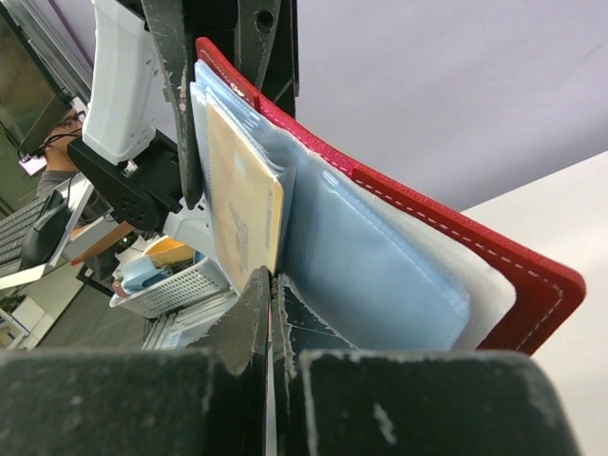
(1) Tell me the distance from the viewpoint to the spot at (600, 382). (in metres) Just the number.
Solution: 0.405
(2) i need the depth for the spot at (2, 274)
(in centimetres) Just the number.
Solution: 61.6
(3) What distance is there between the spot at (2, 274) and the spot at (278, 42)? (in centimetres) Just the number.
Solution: 64.0
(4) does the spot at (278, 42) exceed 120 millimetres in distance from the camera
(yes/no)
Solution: yes
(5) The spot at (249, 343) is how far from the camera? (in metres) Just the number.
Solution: 0.080
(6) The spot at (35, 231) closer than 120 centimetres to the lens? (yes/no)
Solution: yes
